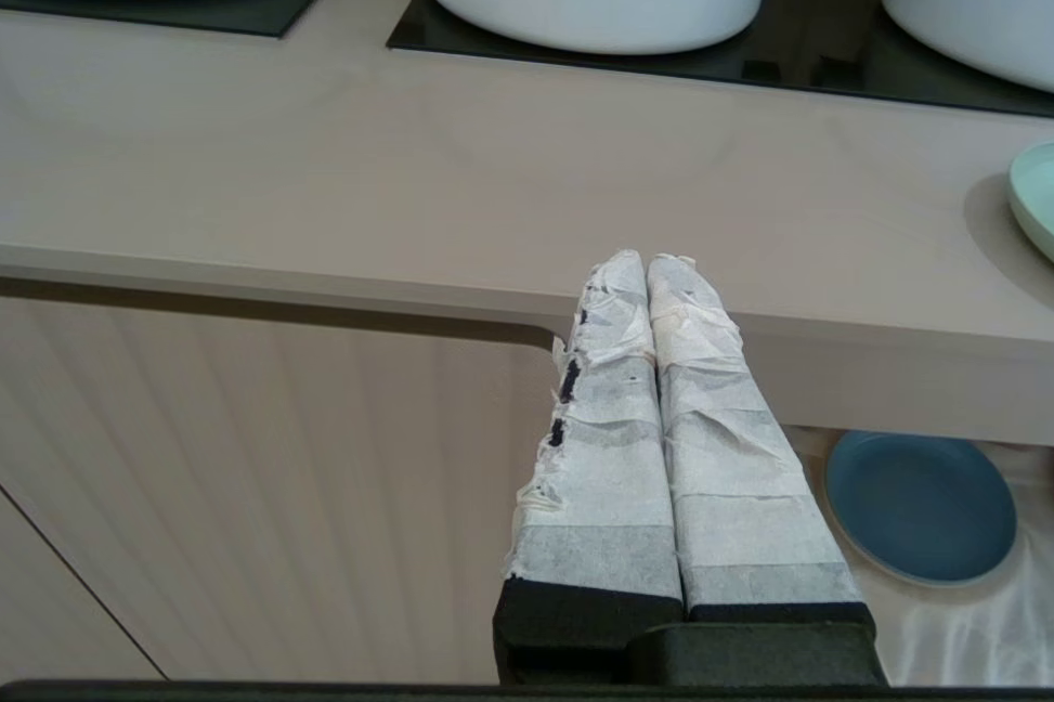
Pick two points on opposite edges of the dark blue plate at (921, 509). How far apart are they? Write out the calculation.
True span ≈ 19.4 cm
Edge pixels: (828, 502), (1016, 518)
Span in pixels = √((1016 - 828)² + (518 - 502)²) = 189 px
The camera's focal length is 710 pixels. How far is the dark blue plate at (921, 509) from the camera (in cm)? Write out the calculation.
Depth = focal length · true span / span in pixels = 710 · 19.4 / 189 = 72.9 cm
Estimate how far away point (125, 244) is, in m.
0.365
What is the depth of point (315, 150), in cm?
44.2
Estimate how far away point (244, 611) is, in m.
0.612
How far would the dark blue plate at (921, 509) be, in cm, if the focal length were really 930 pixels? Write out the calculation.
Depth = focal length · true span / span in pixels = 930 · 19.4 / 189 = 95.5 cm
